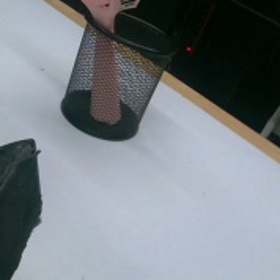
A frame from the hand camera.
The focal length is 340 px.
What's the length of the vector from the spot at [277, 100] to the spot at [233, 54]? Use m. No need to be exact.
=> 0.33 m
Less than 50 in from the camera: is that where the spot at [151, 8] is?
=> no
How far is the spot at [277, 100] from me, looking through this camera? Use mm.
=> 1655 mm
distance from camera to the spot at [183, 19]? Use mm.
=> 1938 mm
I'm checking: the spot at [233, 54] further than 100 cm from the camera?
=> yes
